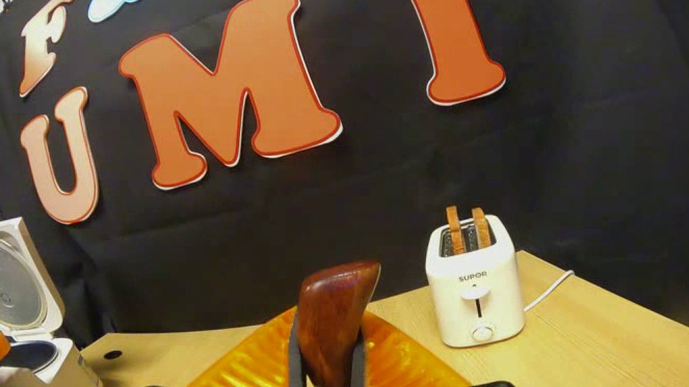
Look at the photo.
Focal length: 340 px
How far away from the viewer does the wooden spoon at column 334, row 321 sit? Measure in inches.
3.9 in from the camera.
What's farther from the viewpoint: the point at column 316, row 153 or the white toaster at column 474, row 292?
It's the point at column 316, row 153.
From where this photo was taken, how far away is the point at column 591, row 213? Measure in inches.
20.6 in.
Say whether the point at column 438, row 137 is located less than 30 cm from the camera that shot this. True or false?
False
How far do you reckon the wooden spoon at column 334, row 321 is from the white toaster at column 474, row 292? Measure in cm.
Around 34.4 cm, point to point.
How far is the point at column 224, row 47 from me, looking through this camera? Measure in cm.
Its depth is about 47.3 cm.
